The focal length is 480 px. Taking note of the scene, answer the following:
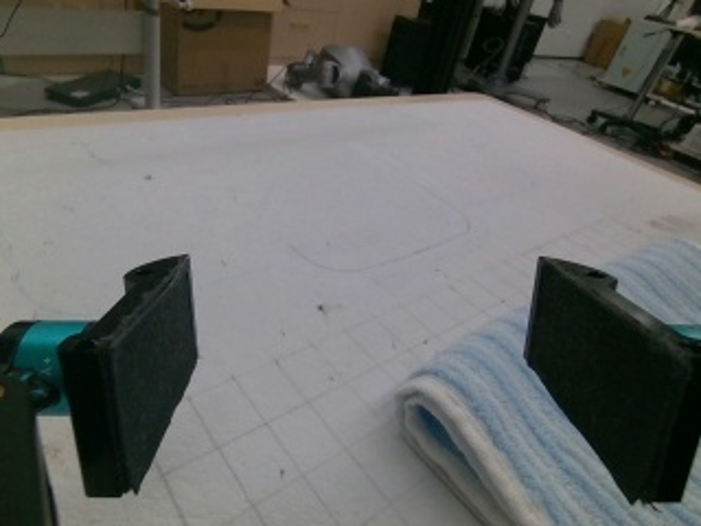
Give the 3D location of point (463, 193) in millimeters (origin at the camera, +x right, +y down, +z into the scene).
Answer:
(89, -55, 386)

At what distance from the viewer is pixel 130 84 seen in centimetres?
209.3

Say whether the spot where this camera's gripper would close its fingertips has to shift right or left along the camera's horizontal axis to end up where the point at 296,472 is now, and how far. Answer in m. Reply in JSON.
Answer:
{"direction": "left", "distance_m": 0.020}

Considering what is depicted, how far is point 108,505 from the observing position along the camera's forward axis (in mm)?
137

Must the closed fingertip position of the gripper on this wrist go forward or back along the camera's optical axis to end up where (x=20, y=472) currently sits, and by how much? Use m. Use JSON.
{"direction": "back", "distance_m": 0.068}

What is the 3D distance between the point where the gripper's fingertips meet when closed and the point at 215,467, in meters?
0.087

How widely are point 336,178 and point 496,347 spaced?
19.7 centimetres

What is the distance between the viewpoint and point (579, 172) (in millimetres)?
492

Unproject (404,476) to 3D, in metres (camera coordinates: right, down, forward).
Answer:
(0.019, 0.076, 0.170)

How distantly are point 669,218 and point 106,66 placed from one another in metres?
2.322

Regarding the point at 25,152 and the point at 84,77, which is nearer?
the point at 25,152

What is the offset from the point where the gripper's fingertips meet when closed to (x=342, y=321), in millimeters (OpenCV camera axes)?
(-5, 21, 116)

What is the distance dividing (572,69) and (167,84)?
12.637 feet

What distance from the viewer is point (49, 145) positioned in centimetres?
30.7

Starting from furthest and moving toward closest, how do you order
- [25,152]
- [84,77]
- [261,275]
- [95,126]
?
[84,77]
[95,126]
[25,152]
[261,275]

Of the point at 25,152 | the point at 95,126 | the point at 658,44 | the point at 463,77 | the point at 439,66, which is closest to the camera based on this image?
the point at 25,152

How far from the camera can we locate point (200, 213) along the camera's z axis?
279 millimetres

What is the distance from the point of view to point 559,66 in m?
4.497

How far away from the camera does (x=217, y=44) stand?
218.8cm

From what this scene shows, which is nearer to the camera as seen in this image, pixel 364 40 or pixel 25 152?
pixel 25 152

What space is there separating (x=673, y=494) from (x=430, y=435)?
11.3cm

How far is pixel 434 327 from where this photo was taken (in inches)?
9.51

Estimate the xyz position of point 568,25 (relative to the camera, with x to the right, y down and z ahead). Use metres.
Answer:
(1.913, -2.100, 4.321)

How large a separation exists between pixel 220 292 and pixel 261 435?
3.19 inches

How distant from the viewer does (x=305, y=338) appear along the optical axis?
21.4 centimetres

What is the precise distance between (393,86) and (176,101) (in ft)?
3.850

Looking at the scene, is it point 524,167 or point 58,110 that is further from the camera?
point 58,110
